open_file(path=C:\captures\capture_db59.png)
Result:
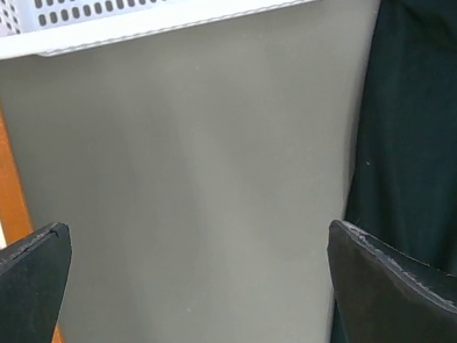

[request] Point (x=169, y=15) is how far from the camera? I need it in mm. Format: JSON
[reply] {"value_mm": 292}
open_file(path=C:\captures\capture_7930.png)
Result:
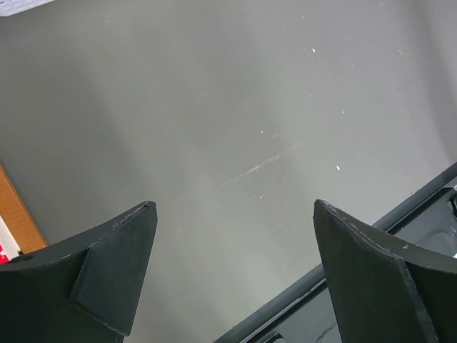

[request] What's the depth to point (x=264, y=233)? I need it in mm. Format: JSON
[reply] {"value_mm": 403}
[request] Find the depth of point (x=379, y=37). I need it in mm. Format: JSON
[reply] {"value_mm": 470}
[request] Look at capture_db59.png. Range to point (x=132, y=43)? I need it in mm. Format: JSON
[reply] {"value_mm": 383}
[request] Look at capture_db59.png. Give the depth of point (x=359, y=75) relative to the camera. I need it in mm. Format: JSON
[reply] {"value_mm": 416}
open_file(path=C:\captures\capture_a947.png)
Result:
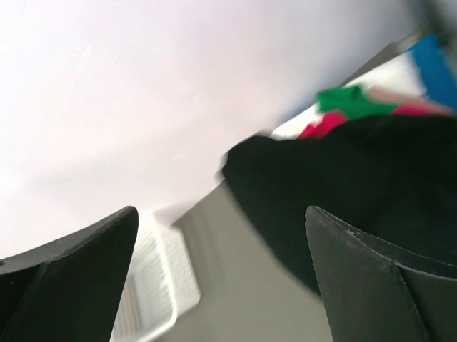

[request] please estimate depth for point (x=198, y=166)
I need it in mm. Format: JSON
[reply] {"value_mm": 580}
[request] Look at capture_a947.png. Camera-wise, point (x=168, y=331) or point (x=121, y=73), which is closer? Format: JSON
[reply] {"value": "point (x=121, y=73)"}
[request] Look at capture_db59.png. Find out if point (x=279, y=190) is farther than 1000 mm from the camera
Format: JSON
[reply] {"value": false}
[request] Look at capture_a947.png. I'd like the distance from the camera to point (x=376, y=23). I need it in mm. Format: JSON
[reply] {"value_mm": 386}
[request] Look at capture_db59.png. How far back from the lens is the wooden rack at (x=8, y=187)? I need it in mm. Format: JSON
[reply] {"value_mm": 334}
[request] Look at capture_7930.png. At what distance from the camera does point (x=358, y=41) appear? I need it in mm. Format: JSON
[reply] {"value_mm": 455}
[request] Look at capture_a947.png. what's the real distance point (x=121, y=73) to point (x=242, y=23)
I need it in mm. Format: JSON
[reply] {"value_mm": 159}
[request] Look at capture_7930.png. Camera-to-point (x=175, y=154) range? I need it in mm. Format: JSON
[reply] {"value_mm": 359}
